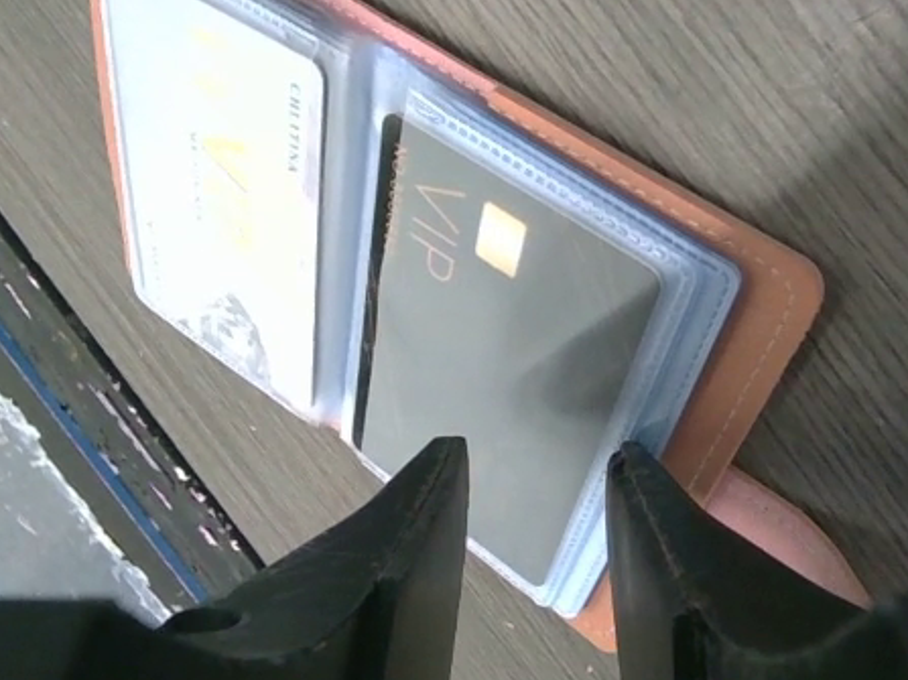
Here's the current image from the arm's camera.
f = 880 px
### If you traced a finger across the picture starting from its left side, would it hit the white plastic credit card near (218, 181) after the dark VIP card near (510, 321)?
No.

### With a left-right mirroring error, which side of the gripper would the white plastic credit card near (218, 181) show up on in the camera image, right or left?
Right.

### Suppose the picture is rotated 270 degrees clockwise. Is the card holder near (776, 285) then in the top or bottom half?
Top.

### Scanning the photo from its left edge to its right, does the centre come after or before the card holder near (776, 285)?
Before.

